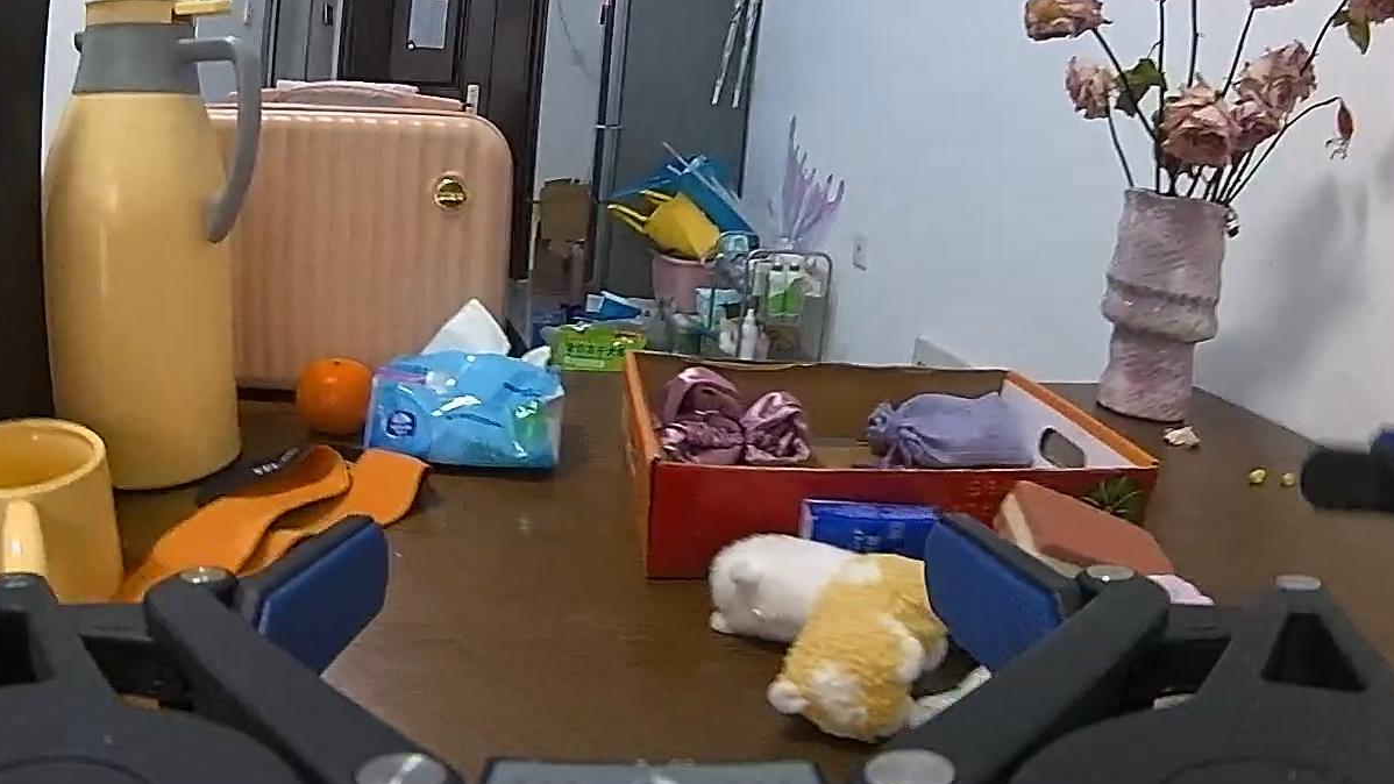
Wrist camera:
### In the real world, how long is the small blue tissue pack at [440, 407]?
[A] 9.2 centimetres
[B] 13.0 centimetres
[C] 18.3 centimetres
B

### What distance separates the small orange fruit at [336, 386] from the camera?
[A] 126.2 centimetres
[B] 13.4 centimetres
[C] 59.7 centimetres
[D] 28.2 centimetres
C

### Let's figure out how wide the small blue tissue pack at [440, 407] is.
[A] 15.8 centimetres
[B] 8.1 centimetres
B

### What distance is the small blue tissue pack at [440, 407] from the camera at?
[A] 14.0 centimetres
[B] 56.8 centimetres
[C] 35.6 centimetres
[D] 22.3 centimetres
B

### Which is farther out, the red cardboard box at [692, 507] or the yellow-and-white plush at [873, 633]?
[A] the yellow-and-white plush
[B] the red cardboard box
B

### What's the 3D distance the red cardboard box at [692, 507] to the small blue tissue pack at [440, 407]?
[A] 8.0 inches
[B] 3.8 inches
A

